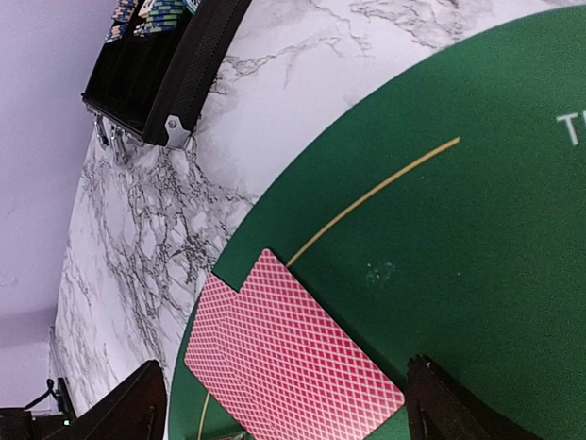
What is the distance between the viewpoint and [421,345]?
9.8 cm

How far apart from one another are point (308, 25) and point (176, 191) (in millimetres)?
135

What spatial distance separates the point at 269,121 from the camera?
0.161 metres

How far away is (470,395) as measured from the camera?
67mm

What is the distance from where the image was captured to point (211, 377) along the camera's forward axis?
6.35 inches

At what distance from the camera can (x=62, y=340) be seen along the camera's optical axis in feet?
1.370

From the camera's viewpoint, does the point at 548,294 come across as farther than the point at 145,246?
No

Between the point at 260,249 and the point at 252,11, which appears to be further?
the point at 252,11

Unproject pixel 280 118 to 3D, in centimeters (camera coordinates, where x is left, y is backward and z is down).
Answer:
(0.6, -15.7, -5.0)

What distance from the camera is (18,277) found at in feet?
1.399

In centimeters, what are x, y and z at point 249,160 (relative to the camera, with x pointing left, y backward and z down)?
(2.3, -16.7, -3.1)

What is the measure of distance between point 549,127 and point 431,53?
5.5cm

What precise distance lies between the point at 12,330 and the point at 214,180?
613 mm

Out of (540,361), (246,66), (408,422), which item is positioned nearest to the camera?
(540,361)

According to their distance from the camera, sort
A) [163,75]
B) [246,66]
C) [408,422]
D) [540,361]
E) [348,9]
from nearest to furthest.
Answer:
[540,361]
[408,422]
[348,9]
[246,66]
[163,75]

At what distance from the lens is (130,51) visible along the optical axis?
30.3 cm

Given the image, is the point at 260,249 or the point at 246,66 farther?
the point at 246,66

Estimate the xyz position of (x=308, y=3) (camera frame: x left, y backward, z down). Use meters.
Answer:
(-0.009, -0.157, -0.123)

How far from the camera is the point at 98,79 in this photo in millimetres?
346

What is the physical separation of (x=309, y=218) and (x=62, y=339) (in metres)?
0.518

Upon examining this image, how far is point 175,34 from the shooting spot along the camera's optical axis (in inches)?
8.42

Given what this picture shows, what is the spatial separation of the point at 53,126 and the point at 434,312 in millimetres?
527

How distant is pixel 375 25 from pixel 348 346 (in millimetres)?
138
